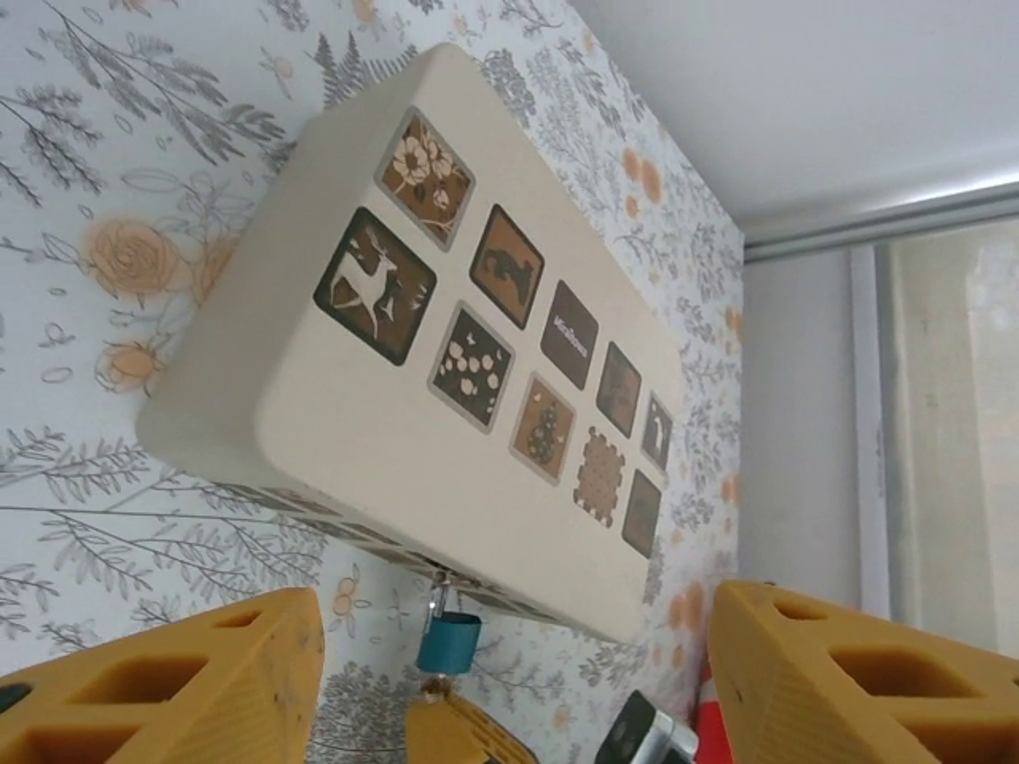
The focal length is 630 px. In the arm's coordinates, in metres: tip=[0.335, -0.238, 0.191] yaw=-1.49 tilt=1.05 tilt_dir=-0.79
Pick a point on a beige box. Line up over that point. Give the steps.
Beige box: pixel (304, 417)
Where the gripper would land: (78, 547)
Offset right in the image: about 0.027 m
Offset up in the image: about 0.039 m
Image right, in the arm's axes = (cos(yaw), sin(yaw)) = (cos(-1.49), sin(-1.49)) = (0.081, -0.997)
Image up, in the arm's axes = (-sin(yaw), cos(yaw)) = (0.997, 0.081)
Move = offset right * image right + offset up * image up = 0.027 * (0.081, -0.997) + 0.039 * (0.997, 0.081) = (0.041, -0.024) m
Goal = tip + move = (0.335, -0.238) + (0.041, -0.024) = (0.376, -0.262) m
Distance to move = sqrt(0.041^2 + (-0.024)^2) = 0.048 m
Already lined up (within 0.02 m)? 0.048 >= 0.02, so no
